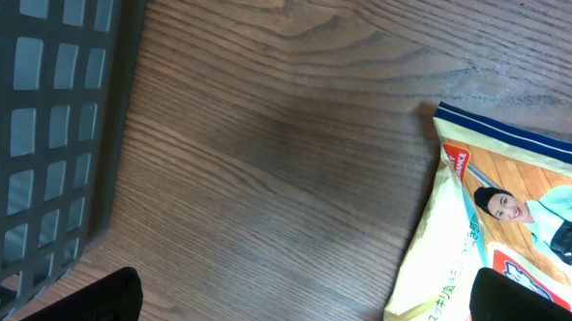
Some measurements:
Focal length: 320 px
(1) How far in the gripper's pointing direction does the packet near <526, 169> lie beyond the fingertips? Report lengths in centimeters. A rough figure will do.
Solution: Around 10 cm
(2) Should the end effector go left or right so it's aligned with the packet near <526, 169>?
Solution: Right
